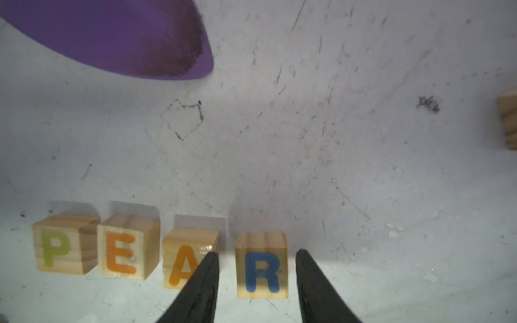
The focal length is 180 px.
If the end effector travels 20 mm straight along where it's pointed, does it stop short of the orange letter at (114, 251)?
No.

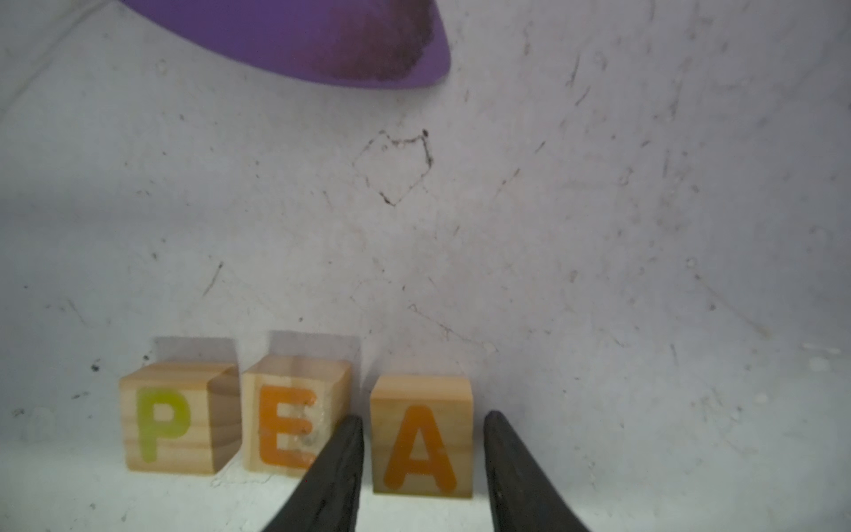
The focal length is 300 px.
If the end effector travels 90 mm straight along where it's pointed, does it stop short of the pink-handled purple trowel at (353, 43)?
No.

